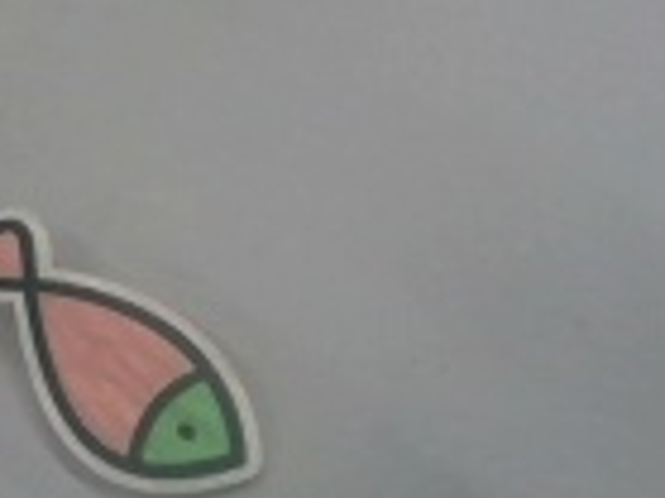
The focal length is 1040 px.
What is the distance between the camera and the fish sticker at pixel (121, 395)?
153 mm
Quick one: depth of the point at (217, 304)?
165 mm
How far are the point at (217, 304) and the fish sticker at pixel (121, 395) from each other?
21 mm
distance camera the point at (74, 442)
149 mm
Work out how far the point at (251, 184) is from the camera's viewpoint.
182 mm
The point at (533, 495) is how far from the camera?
145 mm
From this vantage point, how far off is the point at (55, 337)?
160 mm
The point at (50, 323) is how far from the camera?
162 mm
